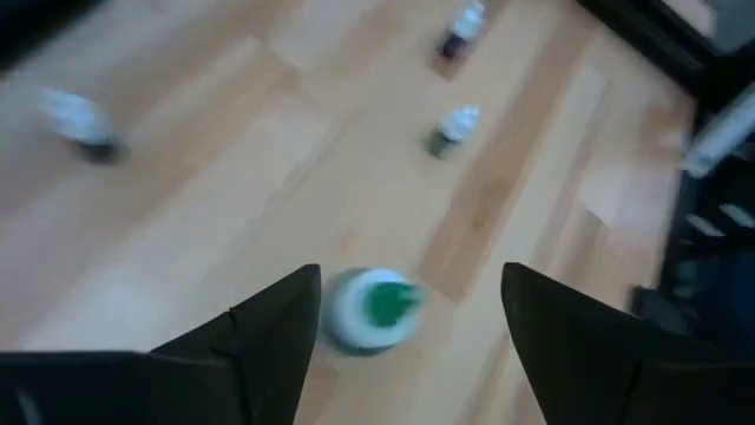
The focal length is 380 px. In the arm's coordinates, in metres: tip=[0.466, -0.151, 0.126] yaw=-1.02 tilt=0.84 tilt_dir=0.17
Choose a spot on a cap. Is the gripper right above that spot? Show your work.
Cap: pixel (372, 309)
Spot straight below the gripper: (381, 300)
Error right in the image ≈ -0.002 m
Error up in the image ≈ -0.003 m
Image right, in the arm's axes = (cos(yaw), sin(yaw)) = (cos(-1.02), sin(-1.02)) = (0.523, -0.852)
Image up, in the arm's axes = (-sin(yaw), cos(yaw)) = (0.852, 0.523)
Move = error right × image right + error up × image up = -0.002 × (0.523, -0.852) + (-0.003) × (0.852, 0.523) = (-0.004, 0.000) m
Goal = tip + move = (0.466, -0.151) + (-0.004, 0.000) = (0.462, -0.151) m
Length of the move = √((-0.004)² + 0.000²) = 0.004 m
Lined up (within 0.02 m)? 0.004 < 0.02, so yes
